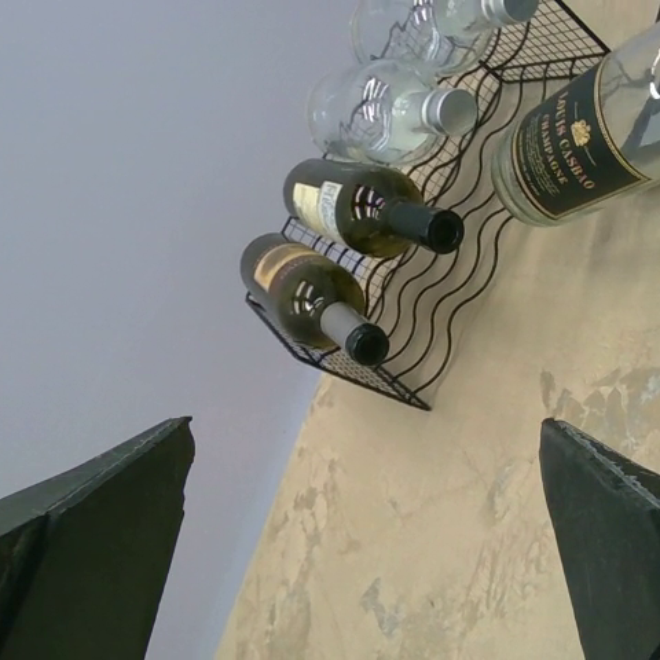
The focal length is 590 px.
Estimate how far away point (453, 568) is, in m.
0.46
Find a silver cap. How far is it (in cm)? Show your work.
Position in the image: (450, 103)
Edges: (422, 112), (476, 112)
Span in the image = 476 − 422 = 54 px
Physical span ≈ 3.9 cm
Distance = focal length × physical span / span in the image = 590 × 3.9 / 54 = 42.6 cm
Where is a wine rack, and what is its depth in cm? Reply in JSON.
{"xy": [422, 285], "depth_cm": 65.8}
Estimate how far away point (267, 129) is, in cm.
76.5
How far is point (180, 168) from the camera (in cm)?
70.6
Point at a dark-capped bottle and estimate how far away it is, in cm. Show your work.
Position in the image: (356, 200)
Edges: (355, 249), (391, 170)
Span in the image = √((391 − 355)² + (249 − 170)²) = 87 px
Physical span ≈ 6.9 cm
Distance = focal length × physical span / span in the image = 590 × 6.9 / 87 = 46.8 cm
